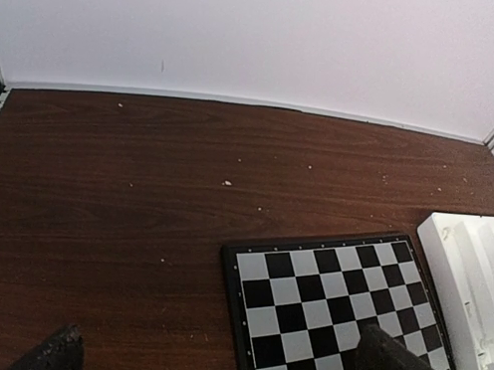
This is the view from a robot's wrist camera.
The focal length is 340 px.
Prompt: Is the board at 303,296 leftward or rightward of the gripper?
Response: Right

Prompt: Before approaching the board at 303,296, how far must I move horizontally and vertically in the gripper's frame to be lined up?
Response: 9.0 cm right; 17.8 cm down

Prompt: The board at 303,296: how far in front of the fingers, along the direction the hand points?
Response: 19.7 cm

